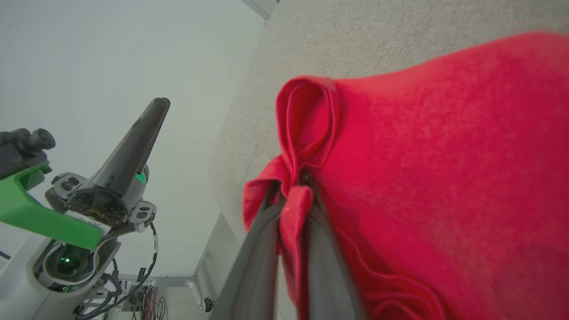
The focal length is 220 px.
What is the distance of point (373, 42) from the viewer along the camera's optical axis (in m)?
0.195

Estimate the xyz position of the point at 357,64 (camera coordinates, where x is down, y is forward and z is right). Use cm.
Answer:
(-8.5, 19.9, 6.6)

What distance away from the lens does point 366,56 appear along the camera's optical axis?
195 millimetres

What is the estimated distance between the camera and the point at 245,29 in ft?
2.400

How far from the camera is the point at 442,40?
5.70 inches

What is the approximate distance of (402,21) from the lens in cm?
18.1

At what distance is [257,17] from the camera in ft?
2.488

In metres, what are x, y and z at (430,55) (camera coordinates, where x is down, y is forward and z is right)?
(-0.071, 0.148, 0.100)

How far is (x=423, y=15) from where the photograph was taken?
0.165m

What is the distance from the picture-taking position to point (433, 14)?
0.159 metres

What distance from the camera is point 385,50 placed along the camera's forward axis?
0.598 ft
